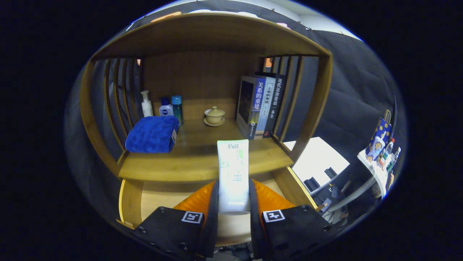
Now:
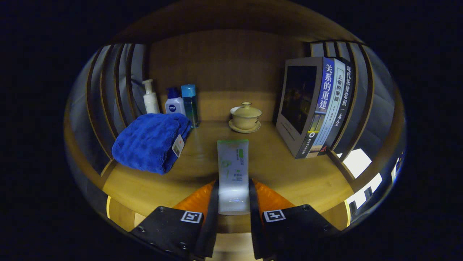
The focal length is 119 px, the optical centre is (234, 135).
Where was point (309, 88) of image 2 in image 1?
[250, 97]
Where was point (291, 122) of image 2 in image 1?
[243, 117]
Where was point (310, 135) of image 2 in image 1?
[252, 124]
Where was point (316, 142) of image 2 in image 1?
[258, 128]
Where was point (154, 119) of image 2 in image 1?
[153, 120]
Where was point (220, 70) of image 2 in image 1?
[197, 84]
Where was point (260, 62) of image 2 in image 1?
[224, 77]
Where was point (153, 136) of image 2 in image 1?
[159, 130]
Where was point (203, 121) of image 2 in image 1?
[186, 120]
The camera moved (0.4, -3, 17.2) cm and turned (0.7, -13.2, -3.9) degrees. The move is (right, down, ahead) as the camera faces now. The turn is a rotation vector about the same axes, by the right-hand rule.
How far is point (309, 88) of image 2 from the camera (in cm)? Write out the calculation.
Same point in image 1: (250, 97)
Lens distortion: too large to triangulate
Depth by eye: about 17.0 cm
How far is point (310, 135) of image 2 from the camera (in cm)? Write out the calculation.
Same point in image 1: (252, 124)
Lens distortion: too large to triangulate
Depth by eye: about 19.9 cm
